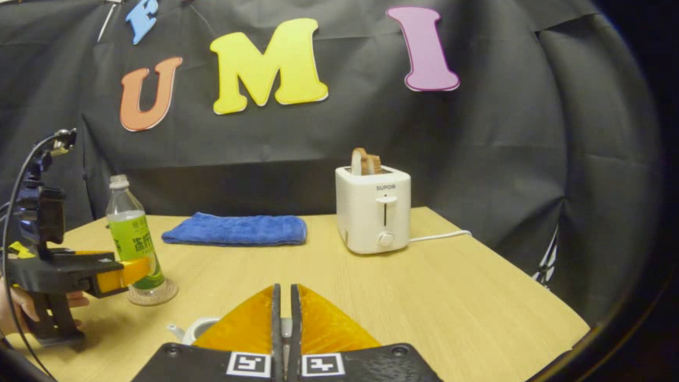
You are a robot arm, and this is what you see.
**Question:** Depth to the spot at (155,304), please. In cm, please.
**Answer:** 24.8 centimetres

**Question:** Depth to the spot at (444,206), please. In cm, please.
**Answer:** 69.4 centimetres

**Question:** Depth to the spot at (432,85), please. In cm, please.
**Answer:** 57.1 centimetres

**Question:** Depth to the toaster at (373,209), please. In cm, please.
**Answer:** 44.2 centimetres

